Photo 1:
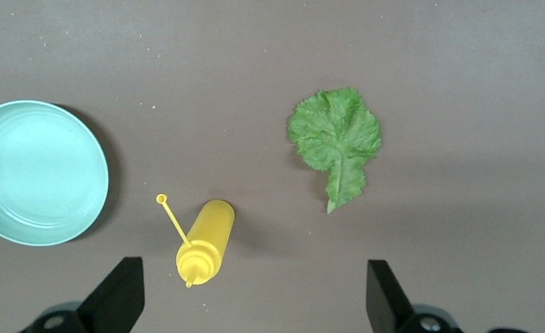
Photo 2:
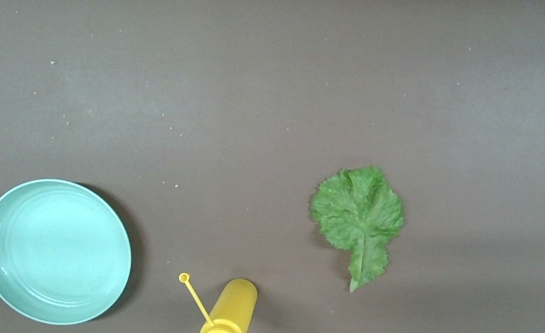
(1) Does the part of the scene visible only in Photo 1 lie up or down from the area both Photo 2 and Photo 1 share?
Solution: down
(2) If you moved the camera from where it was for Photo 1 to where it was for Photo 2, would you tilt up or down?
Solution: up
